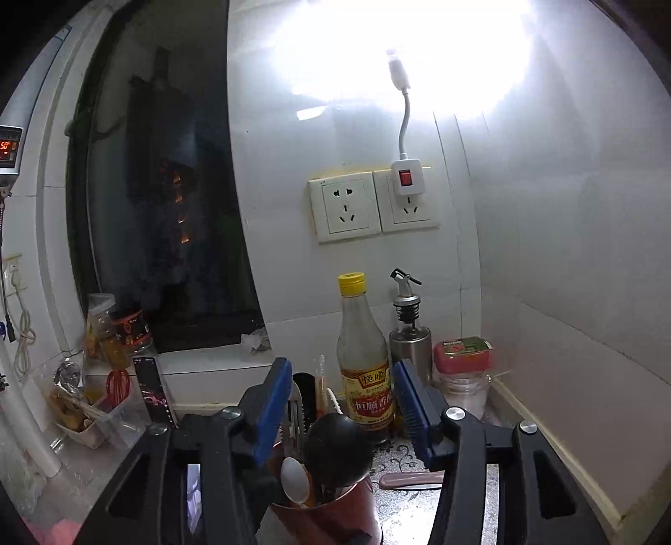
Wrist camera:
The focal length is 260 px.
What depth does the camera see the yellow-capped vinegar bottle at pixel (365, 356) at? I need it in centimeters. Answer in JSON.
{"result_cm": 30.7}
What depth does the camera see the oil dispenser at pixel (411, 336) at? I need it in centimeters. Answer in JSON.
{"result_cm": 31.8}
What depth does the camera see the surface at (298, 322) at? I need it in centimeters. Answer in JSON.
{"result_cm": 37.5}
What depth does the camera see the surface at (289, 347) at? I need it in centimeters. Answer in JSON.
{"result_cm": 38.4}
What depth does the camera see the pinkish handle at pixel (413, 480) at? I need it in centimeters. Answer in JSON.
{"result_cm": 25.3}
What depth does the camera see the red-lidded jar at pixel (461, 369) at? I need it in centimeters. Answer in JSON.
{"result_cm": 31.8}
